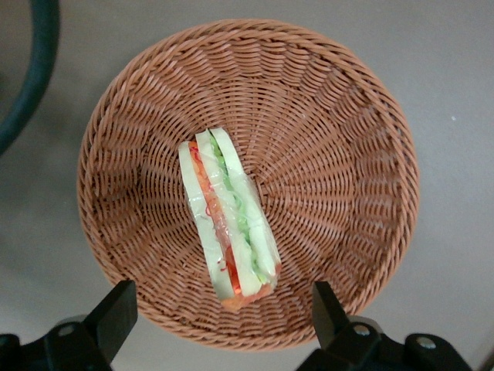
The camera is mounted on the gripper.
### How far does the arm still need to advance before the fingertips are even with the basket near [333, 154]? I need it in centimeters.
The basket lies ahead of the gripper tips, along the gripper axis, by 13.1 centimetres.

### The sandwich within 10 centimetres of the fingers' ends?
yes

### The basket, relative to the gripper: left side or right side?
In the photo, the basket is found to the right of the gripper.

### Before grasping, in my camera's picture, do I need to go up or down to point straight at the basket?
To be aimed dead at the basket, I should move in my camera view up.

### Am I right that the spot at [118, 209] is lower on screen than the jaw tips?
No.

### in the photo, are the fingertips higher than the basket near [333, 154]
No.

